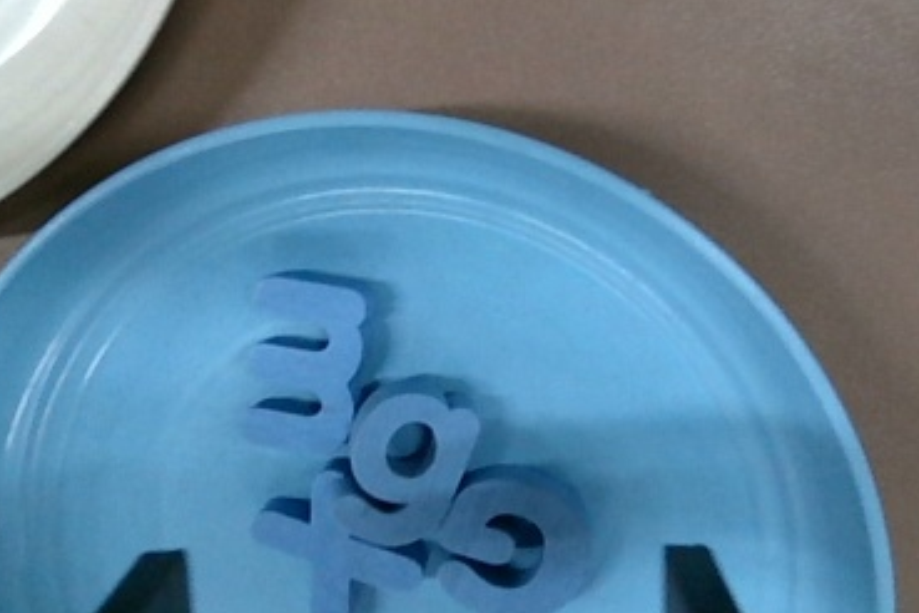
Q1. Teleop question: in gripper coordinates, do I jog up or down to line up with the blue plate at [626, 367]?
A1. Up

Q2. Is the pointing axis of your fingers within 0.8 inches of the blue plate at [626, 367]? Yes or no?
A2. No

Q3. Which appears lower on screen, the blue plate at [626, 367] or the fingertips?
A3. The fingertips

